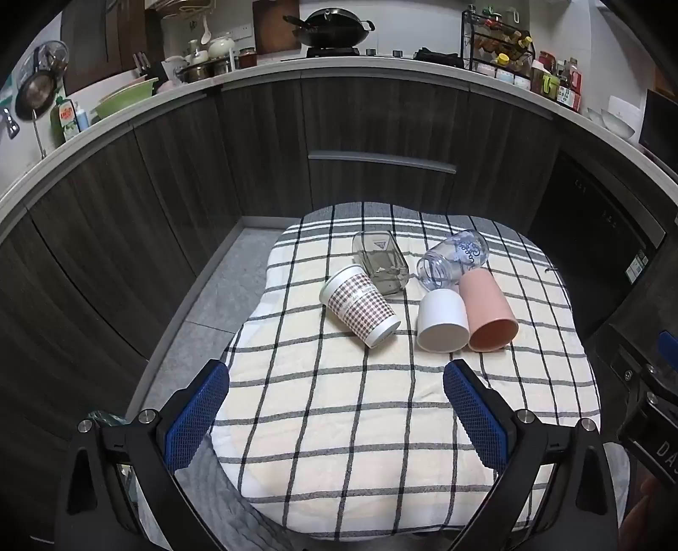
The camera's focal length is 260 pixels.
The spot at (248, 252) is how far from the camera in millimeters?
About 1207 mm from the camera.
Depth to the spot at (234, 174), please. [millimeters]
1070 mm, roughly.
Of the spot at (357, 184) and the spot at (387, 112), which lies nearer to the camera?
The spot at (387, 112) is closer.
